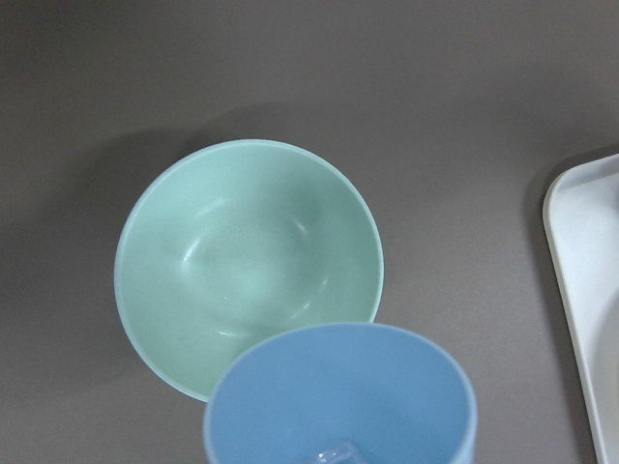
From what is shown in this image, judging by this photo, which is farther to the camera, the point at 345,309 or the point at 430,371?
the point at 345,309

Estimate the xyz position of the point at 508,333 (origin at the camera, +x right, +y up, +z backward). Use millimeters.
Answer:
(135, -67, -306)

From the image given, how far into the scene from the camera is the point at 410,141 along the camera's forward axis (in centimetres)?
29.9

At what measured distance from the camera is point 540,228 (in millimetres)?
314

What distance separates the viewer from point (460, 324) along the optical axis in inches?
11.81

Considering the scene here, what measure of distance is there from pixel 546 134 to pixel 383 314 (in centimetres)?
17.4

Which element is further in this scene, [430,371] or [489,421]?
[489,421]

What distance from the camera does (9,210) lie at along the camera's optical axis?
253mm

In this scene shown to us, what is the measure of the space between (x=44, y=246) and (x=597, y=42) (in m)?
0.40

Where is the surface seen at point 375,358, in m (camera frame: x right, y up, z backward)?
(0.026, -0.049, -0.178)

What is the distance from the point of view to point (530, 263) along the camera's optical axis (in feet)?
1.02

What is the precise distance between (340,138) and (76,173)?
0.16 meters

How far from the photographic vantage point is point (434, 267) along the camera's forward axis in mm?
298

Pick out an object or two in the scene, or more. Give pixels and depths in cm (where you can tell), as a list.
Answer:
- ice [333, 452]
- bowl [242, 270]: 27.1 cm

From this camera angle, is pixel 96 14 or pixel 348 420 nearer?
pixel 348 420

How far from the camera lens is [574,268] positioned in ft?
1.04

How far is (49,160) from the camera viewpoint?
25.8 centimetres

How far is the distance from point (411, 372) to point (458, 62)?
0.734 feet
